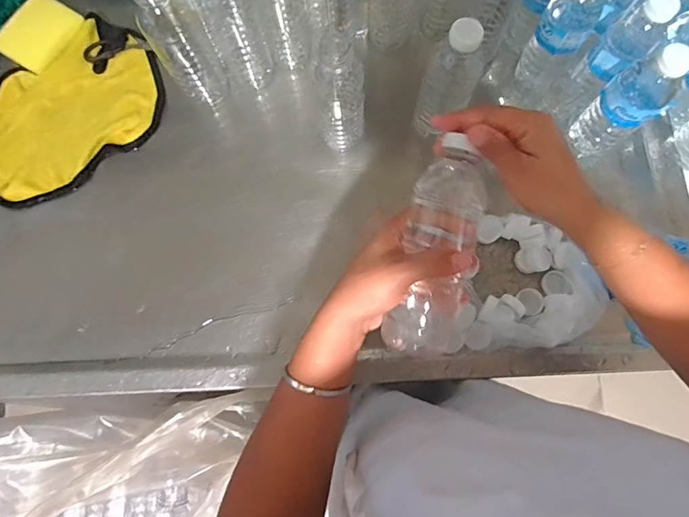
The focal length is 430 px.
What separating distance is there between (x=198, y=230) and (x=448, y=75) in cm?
36.9

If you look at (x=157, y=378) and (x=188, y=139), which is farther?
(x=188, y=139)

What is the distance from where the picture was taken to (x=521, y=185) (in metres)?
0.318

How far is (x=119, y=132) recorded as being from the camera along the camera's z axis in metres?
0.571

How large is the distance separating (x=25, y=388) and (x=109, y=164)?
278mm

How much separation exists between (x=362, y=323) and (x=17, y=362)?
42.0cm

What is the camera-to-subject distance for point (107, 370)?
0.512m

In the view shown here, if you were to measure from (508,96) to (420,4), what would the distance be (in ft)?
0.563

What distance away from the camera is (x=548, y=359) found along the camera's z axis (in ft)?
1.618

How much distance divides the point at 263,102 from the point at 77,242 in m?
0.304

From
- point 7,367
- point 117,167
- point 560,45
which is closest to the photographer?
point 560,45

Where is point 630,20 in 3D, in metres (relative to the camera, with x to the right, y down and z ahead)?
(0.300, -0.249, 0.425)

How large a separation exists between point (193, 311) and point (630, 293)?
46.2 centimetres

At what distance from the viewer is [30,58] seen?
58.9cm

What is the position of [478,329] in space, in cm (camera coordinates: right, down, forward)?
(15.3, 8.0, 48.9)

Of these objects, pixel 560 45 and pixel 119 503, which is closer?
pixel 560 45

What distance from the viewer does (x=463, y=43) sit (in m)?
0.395

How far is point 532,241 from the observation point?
0.509 meters

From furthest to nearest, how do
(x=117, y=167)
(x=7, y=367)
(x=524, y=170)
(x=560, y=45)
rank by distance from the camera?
(x=117, y=167), (x=7, y=367), (x=560, y=45), (x=524, y=170)

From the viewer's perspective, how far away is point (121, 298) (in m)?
0.541

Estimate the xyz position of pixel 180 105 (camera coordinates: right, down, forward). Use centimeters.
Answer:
(-22.0, -20.8, 59.2)

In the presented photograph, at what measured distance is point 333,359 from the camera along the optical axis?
0.341 metres
